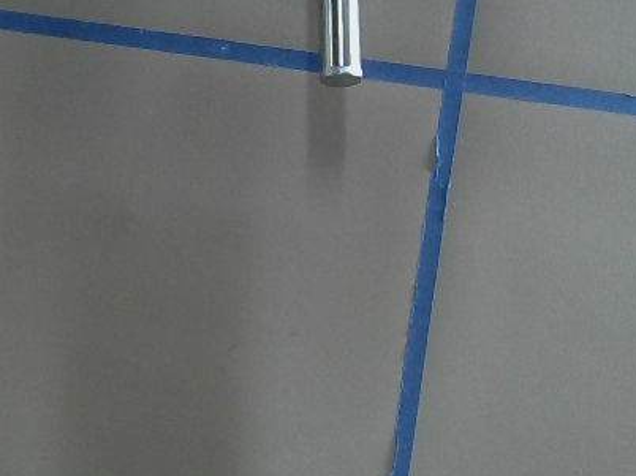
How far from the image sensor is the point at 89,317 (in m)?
0.371

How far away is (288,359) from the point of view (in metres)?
0.373

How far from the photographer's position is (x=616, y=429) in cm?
37.6

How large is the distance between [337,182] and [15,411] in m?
0.202

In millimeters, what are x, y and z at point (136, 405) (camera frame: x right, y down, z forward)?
(-92, 85, 372)

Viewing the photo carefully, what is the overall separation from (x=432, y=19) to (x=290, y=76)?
78 millimetres

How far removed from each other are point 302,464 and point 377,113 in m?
0.182

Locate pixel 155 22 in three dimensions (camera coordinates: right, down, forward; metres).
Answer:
(-0.083, -0.110, 0.368)

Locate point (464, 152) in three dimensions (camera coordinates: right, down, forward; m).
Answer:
(0.074, -0.043, 0.372)

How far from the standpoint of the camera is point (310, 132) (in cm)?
37.1

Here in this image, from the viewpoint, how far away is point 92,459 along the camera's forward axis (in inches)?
14.65

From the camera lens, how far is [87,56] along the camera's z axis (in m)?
0.368

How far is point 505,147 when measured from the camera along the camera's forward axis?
0.372 metres

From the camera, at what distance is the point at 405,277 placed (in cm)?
37.3

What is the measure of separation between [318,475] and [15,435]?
156 mm

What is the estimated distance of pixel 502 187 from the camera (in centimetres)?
37.3

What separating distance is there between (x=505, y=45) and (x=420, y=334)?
153 millimetres

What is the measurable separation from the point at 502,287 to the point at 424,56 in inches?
4.86
